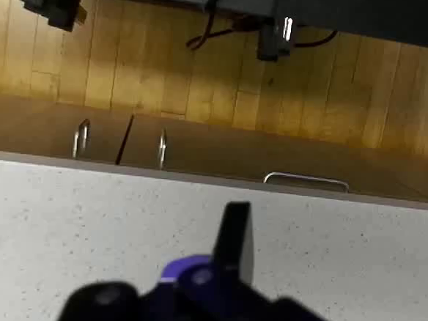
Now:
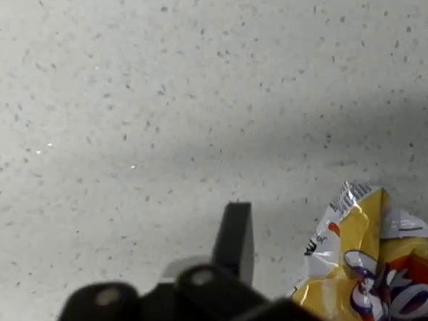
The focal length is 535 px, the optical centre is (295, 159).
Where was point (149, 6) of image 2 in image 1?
[63, 249]
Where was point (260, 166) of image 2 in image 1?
out of view
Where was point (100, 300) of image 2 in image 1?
on the gripper
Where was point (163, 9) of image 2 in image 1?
[71, 252]
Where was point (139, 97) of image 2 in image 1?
[43, 296]
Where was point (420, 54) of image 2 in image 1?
hidden
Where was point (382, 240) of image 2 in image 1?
out of view
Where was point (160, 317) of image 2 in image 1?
on the gripper
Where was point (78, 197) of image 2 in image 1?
out of view
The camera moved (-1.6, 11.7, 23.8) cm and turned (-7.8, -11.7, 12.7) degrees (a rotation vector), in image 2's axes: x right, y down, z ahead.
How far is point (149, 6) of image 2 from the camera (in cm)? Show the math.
In image 1: (63, 249)
Lens distortion: small
Without the rotation = (63, 249) rotated by (7.8, 11.7, -12.7) degrees = (201, 206)
Shift in y = 206 - 6 = 200 px
Pixels from centre = 206 - 159 = 47 px
Depth = (focal length * move down - pixels from centre * move ahead) / shift = (535 * 11.7 - 47 * 23.8) / 200 = (6259.5 - 1118.6) / 200 = 5140.9 / 200 = 25.7 cm
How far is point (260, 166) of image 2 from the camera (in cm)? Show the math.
In image 1: out of view, so can't triangulate
Depth by eye ≈ 28.3 cm
